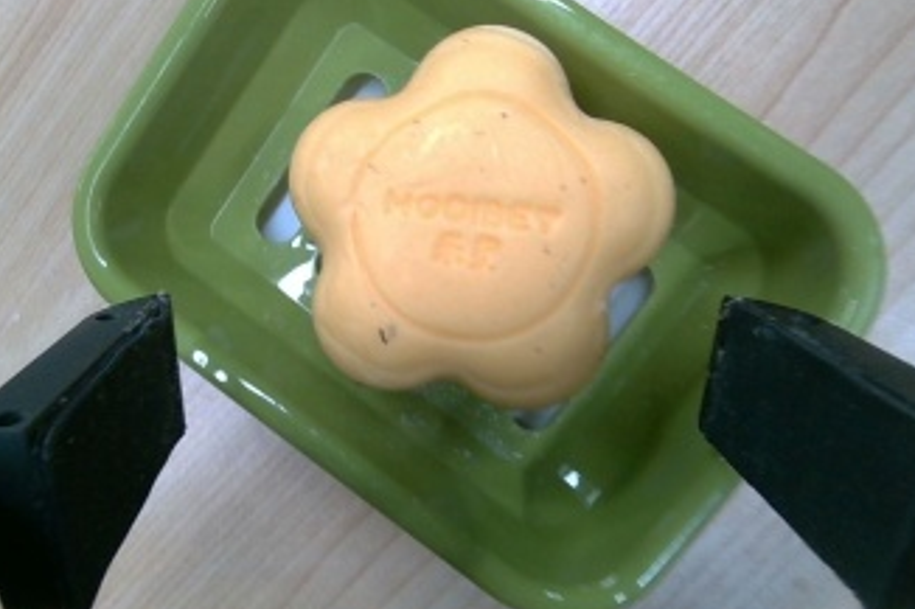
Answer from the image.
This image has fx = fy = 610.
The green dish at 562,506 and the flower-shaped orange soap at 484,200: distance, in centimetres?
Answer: about 6.7 cm
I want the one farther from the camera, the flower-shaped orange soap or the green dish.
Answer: the green dish
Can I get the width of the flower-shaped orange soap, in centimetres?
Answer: about 6.0 cm
